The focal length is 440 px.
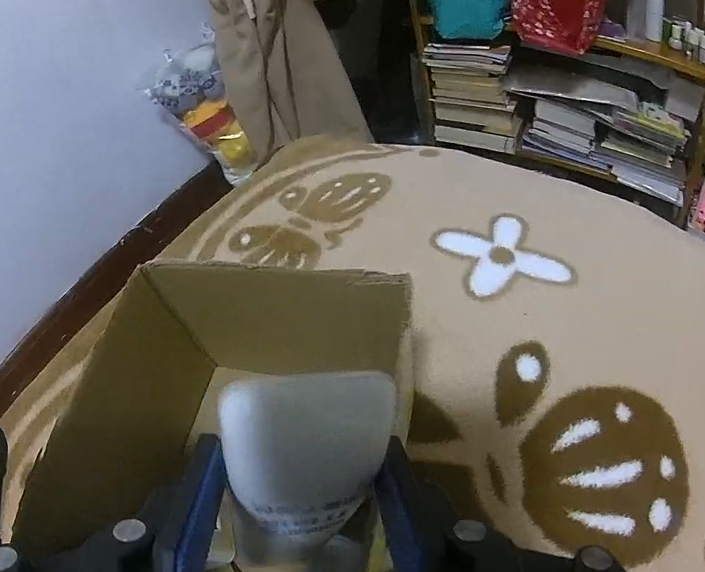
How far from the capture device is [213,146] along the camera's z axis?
1.07 meters

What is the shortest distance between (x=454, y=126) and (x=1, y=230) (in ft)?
3.69

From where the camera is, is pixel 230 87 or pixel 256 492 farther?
pixel 230 87

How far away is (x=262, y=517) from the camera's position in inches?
3.82

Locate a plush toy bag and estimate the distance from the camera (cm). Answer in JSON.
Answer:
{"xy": [208, 105], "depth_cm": 99.4}

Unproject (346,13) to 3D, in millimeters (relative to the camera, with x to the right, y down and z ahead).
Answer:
(6, -679, 938)

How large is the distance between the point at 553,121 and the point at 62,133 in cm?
115.0

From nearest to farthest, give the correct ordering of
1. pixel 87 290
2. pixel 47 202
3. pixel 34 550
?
pixel 34 550, pixel 47 202, pixel 87 290

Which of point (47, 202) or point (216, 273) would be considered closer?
point (216, 273)

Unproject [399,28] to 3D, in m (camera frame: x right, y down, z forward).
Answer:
(0.134, -0.643, 0.954)

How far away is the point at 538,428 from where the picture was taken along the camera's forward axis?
0.23 metres

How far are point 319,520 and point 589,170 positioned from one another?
1047 millimetres

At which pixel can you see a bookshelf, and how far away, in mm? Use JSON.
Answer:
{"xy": [570, 98], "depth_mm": 828}

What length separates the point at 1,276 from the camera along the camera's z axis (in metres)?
0.82

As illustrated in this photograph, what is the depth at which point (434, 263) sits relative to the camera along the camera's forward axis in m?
0.33

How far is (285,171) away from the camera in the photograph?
0.50 m

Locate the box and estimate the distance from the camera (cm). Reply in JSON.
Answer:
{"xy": [186, 354], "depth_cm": 25.2}

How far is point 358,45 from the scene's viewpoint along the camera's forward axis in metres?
1.00

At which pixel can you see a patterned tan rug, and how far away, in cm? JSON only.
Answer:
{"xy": [585, 318], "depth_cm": 27.7}

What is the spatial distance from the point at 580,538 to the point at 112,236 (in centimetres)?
120.9

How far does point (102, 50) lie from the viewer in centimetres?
84.2
